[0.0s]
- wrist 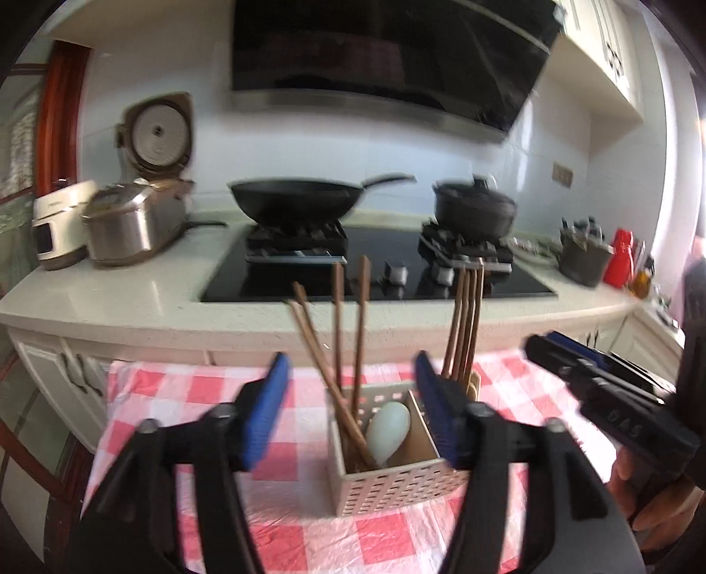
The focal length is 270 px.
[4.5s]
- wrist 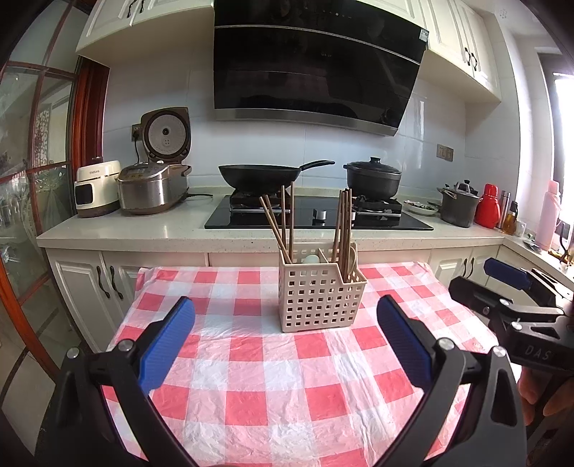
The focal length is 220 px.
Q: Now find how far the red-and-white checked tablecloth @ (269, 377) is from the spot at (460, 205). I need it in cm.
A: 99.8 centimeters
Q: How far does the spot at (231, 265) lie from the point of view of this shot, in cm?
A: 58.9 centimeters
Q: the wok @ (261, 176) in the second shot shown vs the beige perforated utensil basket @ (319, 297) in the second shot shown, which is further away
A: the wok
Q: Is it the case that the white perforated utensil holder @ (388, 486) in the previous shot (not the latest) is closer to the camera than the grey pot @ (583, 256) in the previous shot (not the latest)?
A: yes
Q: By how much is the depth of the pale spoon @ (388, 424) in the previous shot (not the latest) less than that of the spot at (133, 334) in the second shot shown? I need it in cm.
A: 10.1 centimeters
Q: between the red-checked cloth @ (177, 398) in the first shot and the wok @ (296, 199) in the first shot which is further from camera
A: the wok
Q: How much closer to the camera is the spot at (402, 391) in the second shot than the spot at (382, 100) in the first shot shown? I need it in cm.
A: 39.5 centimeters
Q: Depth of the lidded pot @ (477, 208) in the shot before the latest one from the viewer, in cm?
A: 56.9 centimeters
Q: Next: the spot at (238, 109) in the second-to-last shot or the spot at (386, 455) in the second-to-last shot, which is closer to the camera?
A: the spot at (386, 455) in the second-to-last shot
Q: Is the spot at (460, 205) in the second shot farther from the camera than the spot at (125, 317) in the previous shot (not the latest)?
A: yes
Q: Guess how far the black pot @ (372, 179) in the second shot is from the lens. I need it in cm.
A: 76.5 centimeters
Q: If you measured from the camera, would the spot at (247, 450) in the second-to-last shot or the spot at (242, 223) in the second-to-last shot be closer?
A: the spot at (247, 450) in the second-to-last shot
